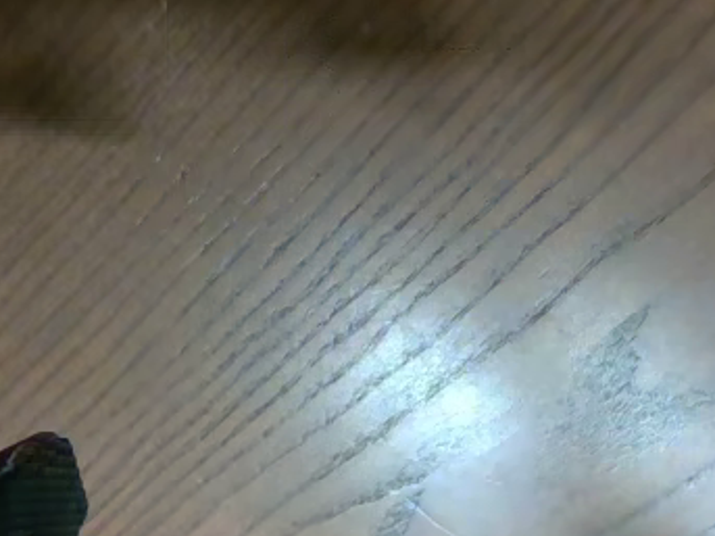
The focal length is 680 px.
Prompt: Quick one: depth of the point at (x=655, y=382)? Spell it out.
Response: seven inches

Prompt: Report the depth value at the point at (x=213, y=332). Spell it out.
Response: six inches

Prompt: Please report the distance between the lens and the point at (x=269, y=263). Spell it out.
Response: six inches

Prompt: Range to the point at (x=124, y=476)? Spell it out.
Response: seven inches

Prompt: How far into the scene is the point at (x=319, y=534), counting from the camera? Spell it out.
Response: seven inches

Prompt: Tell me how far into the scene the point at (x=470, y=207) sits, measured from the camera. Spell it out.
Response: six inches

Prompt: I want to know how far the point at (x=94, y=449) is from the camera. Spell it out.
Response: seven inches

